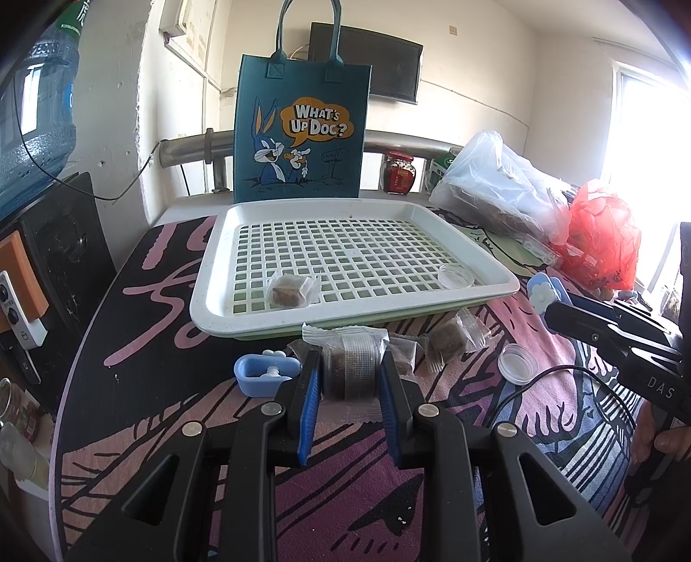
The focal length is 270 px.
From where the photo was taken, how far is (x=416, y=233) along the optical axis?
374 millimetres

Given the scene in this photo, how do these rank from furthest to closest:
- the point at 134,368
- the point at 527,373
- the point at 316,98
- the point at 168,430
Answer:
the point at 316,98 > the point at 527,373 > the point at 134,368 > the point at 168,430

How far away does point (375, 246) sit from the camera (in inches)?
12.68

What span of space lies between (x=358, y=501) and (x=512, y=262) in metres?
0.40

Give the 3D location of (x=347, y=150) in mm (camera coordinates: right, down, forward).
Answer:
(0, -275, 472)

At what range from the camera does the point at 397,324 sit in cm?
23.0

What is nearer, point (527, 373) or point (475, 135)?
point (527, 373)

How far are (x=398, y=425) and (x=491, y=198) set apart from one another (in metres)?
0.53

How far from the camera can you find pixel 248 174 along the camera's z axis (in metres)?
0.44

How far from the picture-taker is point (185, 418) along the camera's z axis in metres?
0.13

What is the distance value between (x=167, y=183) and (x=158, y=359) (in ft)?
1.63

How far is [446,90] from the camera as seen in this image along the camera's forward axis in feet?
4.67

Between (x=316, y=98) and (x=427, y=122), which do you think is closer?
(x=316, y=98)

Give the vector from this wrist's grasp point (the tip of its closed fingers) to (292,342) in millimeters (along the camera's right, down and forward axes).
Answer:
(-39, 3, 54)

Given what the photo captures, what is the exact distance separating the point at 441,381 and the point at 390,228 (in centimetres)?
25.1

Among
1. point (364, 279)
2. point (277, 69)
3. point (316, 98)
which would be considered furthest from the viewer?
point (316, 98)

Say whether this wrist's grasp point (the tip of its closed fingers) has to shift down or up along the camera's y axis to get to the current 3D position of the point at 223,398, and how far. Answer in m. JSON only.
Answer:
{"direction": "down", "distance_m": 0.036}

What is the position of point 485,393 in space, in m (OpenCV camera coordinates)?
(0.106, 0.079, 0.172)

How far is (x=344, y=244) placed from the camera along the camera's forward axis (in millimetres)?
319

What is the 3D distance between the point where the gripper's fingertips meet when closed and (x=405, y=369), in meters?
0.06

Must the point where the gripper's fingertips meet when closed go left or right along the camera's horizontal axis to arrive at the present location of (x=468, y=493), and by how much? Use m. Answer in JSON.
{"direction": "right", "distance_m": 0.028}

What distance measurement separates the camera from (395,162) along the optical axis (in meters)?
0.57

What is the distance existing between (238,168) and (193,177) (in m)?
0.39

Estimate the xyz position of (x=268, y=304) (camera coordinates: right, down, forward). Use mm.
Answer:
(-65, 12, 214)

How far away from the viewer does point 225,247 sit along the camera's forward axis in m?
0.26

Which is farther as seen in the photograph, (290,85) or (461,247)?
(290,85)

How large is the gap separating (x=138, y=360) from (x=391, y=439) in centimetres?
19.5
